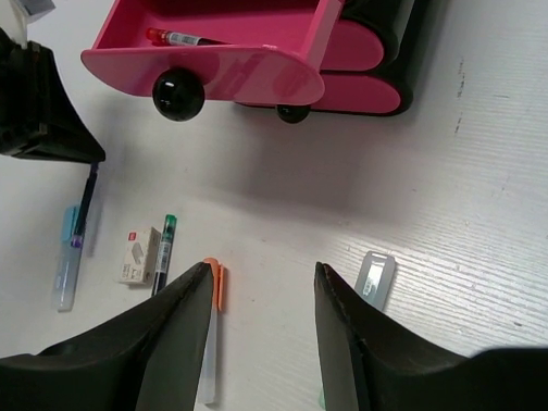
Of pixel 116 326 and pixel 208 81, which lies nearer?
pixel 116 326

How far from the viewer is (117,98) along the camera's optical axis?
1.801ft

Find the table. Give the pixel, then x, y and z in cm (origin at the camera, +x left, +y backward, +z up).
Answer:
(281, 209), at (-0.6, -37.8, -0.4)

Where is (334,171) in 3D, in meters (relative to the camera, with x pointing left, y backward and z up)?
(-0.052, -0.368, 0.029)

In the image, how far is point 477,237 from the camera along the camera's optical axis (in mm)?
297

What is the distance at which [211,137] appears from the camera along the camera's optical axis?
1.473ft

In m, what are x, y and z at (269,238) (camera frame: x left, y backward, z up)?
(0.004, -0.372, -0.029)

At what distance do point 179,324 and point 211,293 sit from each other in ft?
0.161

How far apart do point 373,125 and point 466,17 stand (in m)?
0.123

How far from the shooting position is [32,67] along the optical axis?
394mm

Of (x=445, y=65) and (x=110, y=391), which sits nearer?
(x=110, y=391)

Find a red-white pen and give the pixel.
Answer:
(185, 38)

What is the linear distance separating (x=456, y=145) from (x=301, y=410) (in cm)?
23.3

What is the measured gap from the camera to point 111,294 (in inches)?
16.88

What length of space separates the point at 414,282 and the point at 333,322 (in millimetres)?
225

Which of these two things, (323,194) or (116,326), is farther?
(323,194)

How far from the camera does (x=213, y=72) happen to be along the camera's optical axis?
24.7cm

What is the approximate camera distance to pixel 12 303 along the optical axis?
0.492 metres

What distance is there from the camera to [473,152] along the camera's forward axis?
321 mm
